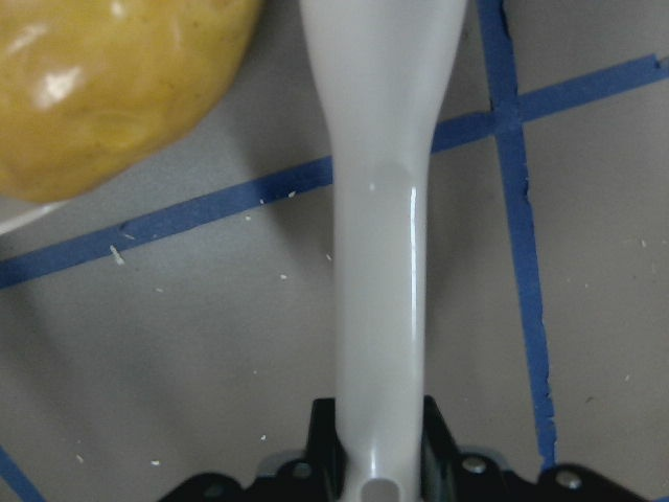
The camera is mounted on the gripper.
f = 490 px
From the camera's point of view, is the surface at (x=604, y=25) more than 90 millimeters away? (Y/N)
Y

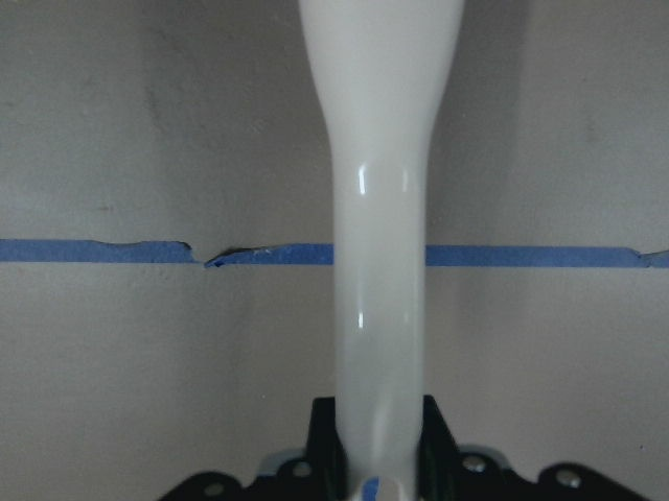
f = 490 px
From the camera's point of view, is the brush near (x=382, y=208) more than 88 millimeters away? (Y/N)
Y

